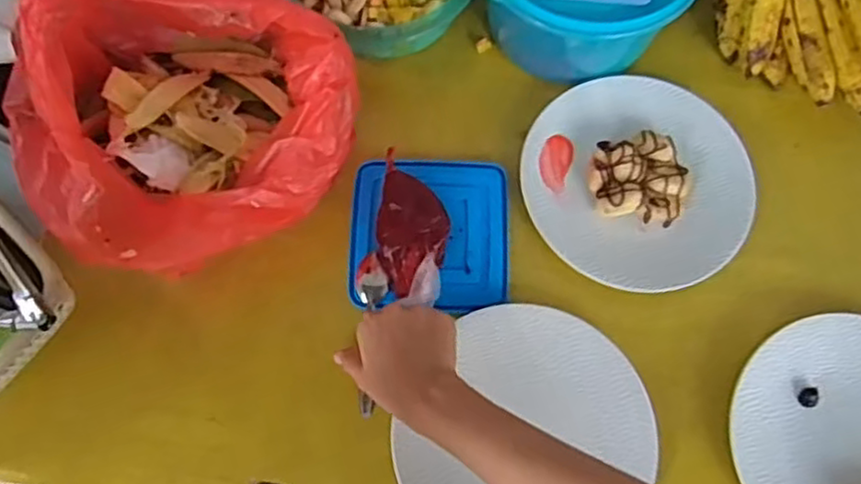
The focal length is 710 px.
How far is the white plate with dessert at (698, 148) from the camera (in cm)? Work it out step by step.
Opposite edges: (520, 184), (757, 184)
Real span: about 21.5 cm
Apparent span = 757 - 520 = 237 px
Depth = focal length * real span / apparent span = 710 * 21.5 / 237 = 64.4 cm
